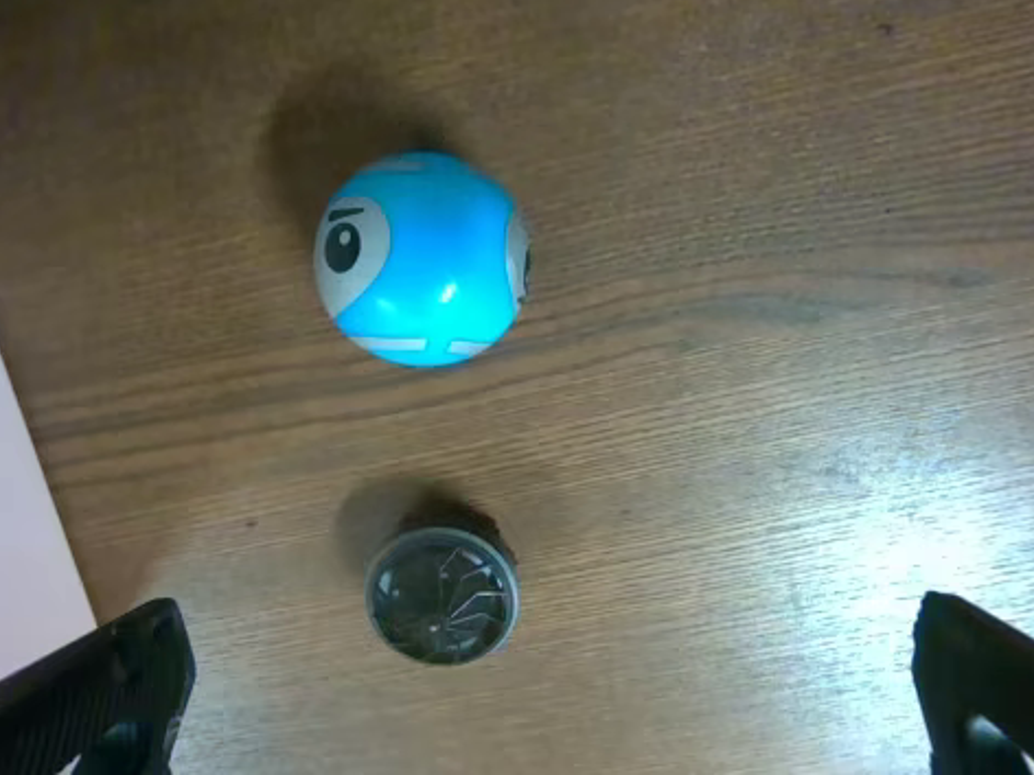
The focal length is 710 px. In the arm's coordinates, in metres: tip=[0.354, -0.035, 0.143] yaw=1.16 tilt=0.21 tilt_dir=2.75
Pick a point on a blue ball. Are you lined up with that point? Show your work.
Blue ball: at (419, 237)
Spot straight below the gripper: (537, 381)
Offset right in the picture ≈ -0.029 m
Offset up in the picture ≈ 0.049 m
Picture right, in the arm's axes = (cos(yaw), sin(yaw)) = (cos(1.16), sin(1.16)) = (0.399, 0.917)
Picture up, in the arm's axes = (-sin(yaw), cos(yaw)) = (-0.917, 0.399)
Move = offset right × picture right + offset up × picture up = -0.029 × (0.399, 0.917) + 0.049 × (-0.917, 0.399) = (-0.057, -0.007) m
New position = tip + move = (0.354, -0.035) + (-0.057, -0.007) = (0.297, -0.042) m
Length of the move = √((-0.057)² + (-0.007)²) = 0.057 m
Lined up (within 0.02 m)? 0.057 ≥ 0.02, so no
